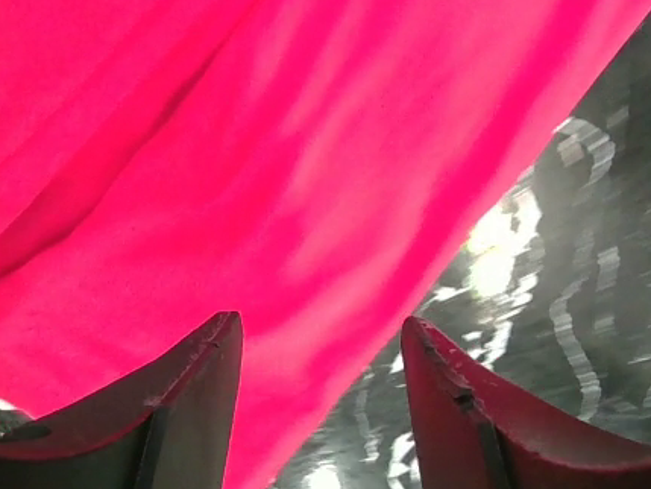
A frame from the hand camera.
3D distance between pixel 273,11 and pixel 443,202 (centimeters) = 9.2
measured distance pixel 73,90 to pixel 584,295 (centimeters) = 22.4
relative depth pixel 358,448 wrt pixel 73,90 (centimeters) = 7.2
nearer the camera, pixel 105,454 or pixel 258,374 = pixel 105,454
